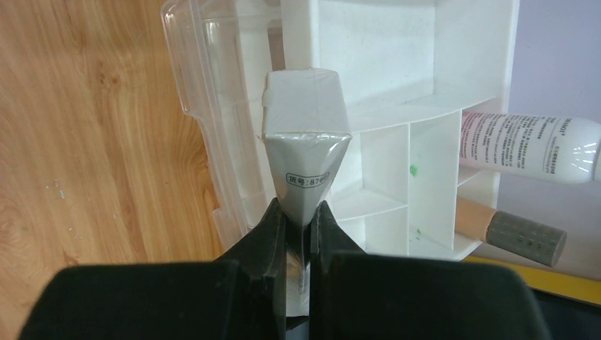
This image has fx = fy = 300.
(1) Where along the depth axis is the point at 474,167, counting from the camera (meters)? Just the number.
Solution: 0.243
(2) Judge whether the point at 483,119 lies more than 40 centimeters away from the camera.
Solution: no
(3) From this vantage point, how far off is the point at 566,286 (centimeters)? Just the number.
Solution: 37.1
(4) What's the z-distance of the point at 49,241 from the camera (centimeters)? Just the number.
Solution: 30.5
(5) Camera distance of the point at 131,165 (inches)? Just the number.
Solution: 13.2
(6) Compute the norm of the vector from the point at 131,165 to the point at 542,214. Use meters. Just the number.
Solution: 0.551
